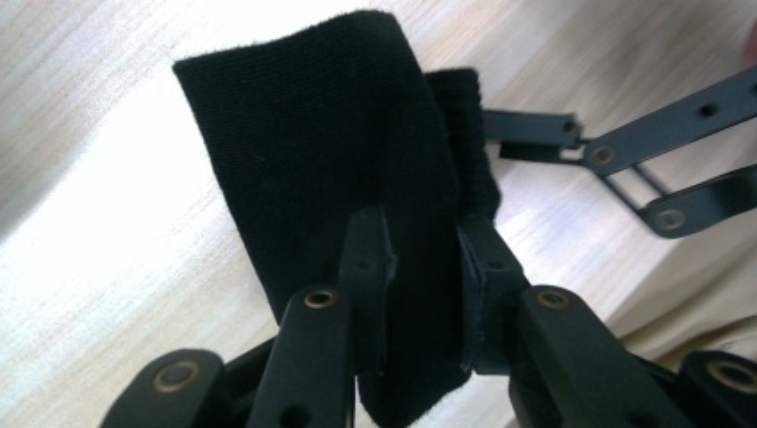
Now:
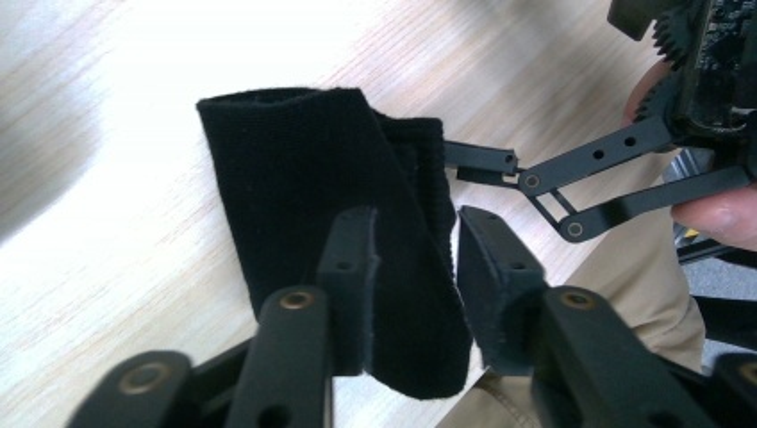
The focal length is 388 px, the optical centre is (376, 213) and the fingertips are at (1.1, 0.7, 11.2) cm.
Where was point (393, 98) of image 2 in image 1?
[418, 53]
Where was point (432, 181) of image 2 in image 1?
[468, 152]
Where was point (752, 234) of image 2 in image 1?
out of view
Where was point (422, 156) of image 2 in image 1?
[452, 120]
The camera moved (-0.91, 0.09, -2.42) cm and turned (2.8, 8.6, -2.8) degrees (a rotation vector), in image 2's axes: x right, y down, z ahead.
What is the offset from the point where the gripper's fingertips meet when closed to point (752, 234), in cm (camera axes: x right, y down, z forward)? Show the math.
In image 1: out of view, so can't triangulate
Depth ~ 13.0 cm
Right of the camera = (x - centre x) * depth / focal length = (752 - 376) * 13.0 / 388 = 12.6 cm
Down from the camera = (y - centre y) * depth / focal length = (234 - 213) * 13.0 / 388 = 0.7 cm
Offset = (right, down, depth) - fingertips = (12.6, 0.7, 13.0) - (1.1, 0.7, 11.2) = (11.5, 0.0, 1.8) cm
If I closed now, would that point be between the fingertips? no
